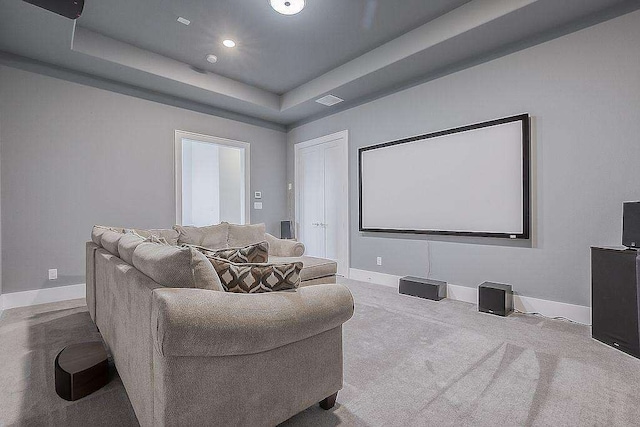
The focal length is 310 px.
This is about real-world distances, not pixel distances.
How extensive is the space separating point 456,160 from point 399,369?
2576mm

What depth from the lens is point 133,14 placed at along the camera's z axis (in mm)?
3133

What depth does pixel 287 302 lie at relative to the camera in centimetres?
136

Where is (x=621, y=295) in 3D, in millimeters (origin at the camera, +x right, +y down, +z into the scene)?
(2232, 607, 2312)

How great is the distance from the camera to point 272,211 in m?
5.96

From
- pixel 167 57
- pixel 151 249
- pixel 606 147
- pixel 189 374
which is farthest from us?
pixel 167 57

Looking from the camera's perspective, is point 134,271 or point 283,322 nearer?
point 283,322

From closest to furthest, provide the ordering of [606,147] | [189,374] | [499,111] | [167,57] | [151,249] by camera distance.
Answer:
[189,374] → [151,249] → [606,147] → [499,111] → [167,57]

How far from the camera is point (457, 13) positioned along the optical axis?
3.07 metres

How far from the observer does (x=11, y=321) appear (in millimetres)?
2934

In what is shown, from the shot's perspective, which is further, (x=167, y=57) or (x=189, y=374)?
(x=167, y=57)

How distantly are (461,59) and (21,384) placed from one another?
4740 mm

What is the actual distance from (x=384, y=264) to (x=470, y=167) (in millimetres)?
1742

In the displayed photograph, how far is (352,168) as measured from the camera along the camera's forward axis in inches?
195

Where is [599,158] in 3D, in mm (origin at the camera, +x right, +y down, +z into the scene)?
(2485, -489, 2777)

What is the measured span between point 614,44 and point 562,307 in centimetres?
238

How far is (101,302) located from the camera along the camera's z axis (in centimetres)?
233

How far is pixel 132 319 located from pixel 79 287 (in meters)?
3.20

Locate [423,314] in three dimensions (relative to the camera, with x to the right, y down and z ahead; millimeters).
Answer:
(1039, 1014, 3137)

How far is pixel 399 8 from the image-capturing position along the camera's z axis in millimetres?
3057

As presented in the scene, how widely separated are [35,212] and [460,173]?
492cm

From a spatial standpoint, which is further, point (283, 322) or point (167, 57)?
point (167, 57)

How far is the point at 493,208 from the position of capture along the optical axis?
3.40m
